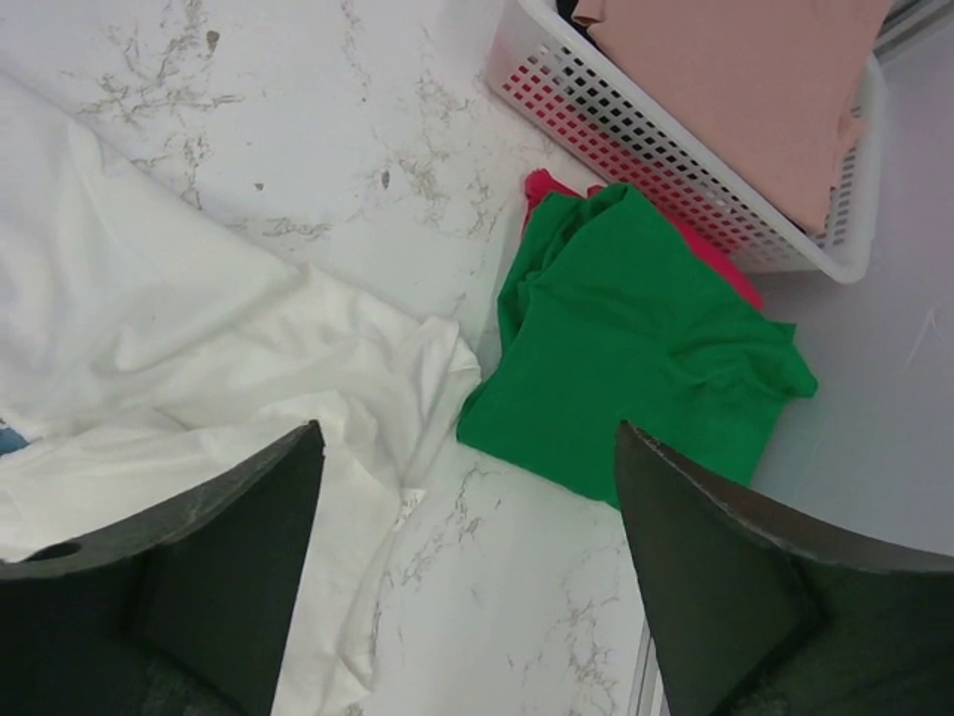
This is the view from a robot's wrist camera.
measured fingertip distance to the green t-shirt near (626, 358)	24.0 cm
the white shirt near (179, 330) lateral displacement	left by 14.7 cm
